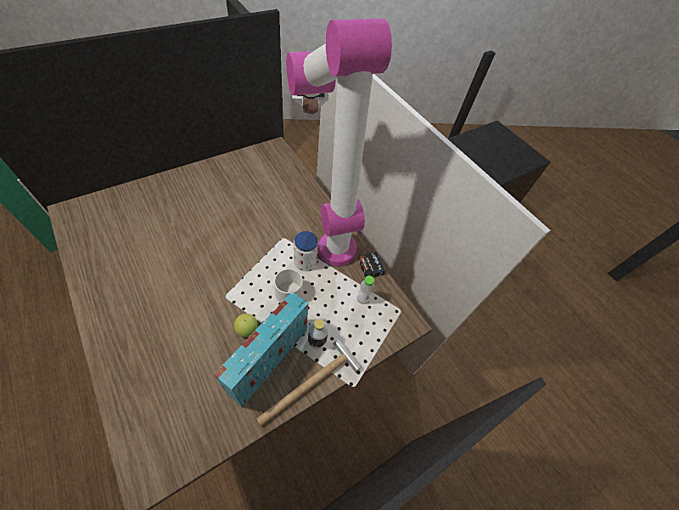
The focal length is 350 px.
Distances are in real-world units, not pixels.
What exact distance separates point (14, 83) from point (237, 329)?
37.09 inches

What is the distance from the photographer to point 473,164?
1069 millimetres

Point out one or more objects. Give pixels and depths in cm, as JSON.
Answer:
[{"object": "mug", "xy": [288, 284], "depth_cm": 123.0}, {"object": "bottle", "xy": [366, 290], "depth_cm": 114.3}, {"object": "box", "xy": [371, 264], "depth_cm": 128.3}]

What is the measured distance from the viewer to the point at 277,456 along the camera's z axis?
1744 millimetres

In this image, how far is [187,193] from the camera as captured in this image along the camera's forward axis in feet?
4.665

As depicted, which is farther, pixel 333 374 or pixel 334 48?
pixel 333 374

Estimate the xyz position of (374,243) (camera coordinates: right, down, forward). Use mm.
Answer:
(177, -58, 1780)

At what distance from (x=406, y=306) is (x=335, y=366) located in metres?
0.336

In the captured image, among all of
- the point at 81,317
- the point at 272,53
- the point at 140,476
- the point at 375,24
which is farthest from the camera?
the point at 272,53

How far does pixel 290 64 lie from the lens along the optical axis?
967mm

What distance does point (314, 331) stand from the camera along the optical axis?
103.8 centimetres

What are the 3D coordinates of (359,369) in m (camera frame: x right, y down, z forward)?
(0.061, 0.351, 1.090)

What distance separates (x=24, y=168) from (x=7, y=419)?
1.329 m

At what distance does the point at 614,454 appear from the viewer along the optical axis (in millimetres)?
1904

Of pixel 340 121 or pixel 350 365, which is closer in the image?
pixel 340 121

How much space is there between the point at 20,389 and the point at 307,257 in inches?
69.10

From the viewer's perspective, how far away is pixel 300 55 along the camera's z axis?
95.6cm

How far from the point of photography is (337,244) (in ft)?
4.043
